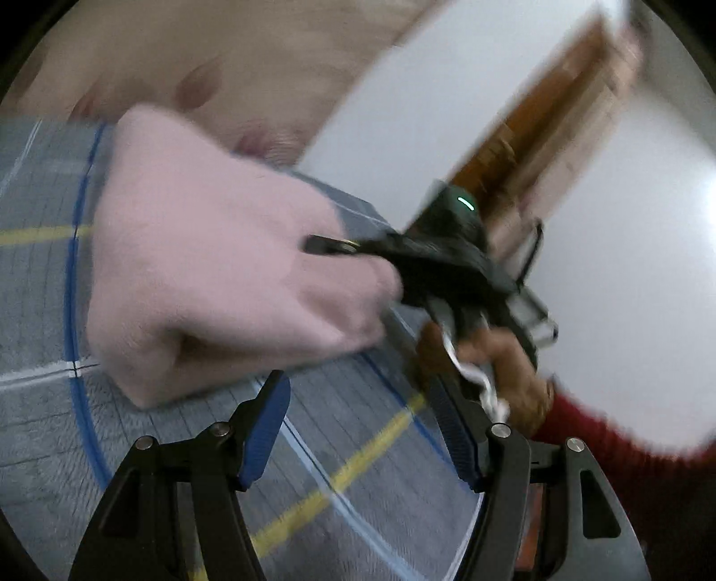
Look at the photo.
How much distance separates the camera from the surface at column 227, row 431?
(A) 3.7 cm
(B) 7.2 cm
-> (B)
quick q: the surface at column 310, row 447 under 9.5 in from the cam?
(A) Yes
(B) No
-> (A)
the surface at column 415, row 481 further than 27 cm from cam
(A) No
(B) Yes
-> (A)
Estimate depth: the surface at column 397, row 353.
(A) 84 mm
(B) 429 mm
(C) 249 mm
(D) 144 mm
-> (C)
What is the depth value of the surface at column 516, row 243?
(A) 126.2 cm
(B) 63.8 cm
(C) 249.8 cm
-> (A)
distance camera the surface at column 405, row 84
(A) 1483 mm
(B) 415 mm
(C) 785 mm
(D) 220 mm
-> (B)
